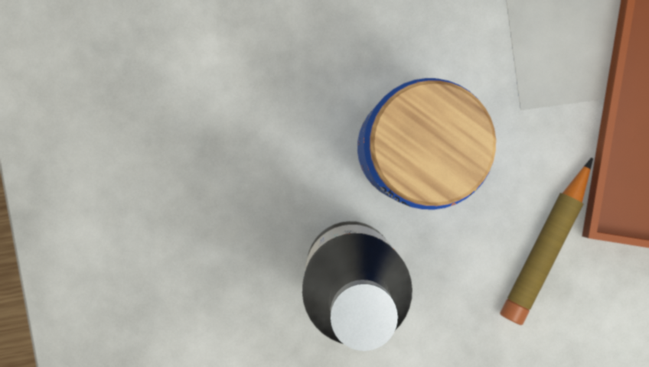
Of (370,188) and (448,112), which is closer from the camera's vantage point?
(448,112)

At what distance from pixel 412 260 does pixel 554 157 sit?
0.120m

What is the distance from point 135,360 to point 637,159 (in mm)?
368

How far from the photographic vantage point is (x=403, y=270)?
52.9 centimetres

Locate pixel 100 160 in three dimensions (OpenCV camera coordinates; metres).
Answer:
(-0.153, -0.016, 0.673)

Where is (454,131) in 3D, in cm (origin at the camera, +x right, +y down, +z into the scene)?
(7.0, -2.8, 53.2)

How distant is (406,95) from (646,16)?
22.9 cm

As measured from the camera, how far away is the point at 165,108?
0.672m

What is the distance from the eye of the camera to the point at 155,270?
0.674m

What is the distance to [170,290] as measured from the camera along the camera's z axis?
675 millimetres

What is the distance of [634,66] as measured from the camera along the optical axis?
0.667 meters

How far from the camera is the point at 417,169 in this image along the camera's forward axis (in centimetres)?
53.2

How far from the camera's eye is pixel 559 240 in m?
0.657

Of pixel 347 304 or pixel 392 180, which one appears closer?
pixel 347 304

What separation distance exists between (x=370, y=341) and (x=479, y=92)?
0.278 meters

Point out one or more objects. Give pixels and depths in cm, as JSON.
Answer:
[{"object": "bottle", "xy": [356, 286], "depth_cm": 44.3}, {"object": "marker", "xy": [546, 248], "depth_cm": 65.7}]

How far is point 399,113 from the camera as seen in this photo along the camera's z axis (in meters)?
0.531

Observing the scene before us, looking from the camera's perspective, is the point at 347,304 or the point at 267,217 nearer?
the point at 347,304
